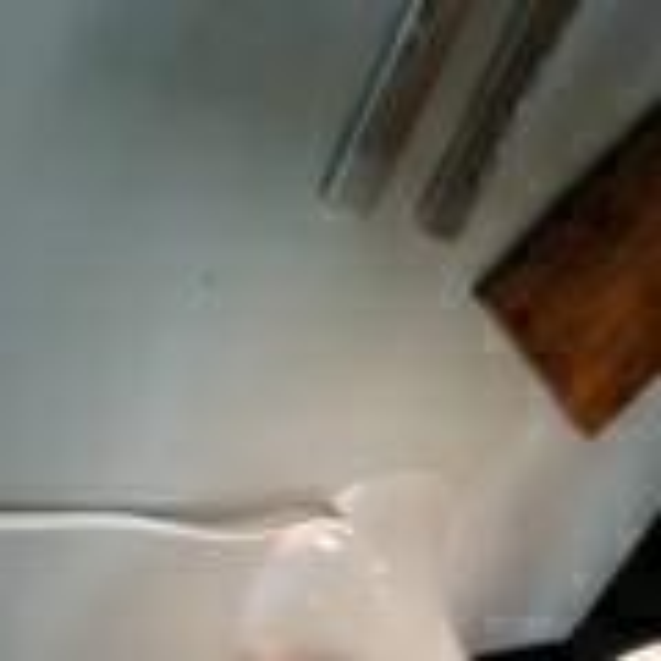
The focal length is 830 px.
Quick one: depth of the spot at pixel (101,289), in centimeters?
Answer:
27 cm
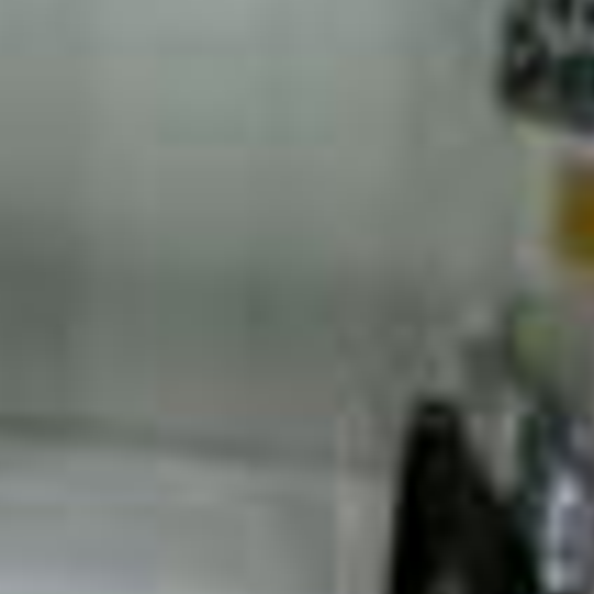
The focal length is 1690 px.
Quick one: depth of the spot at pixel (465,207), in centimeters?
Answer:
11 cm
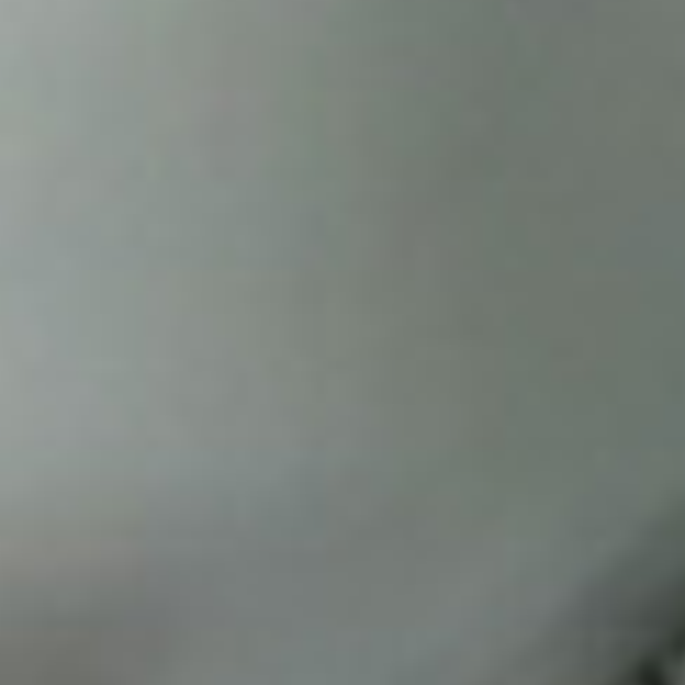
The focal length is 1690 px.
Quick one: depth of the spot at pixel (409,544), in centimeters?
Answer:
6 cm
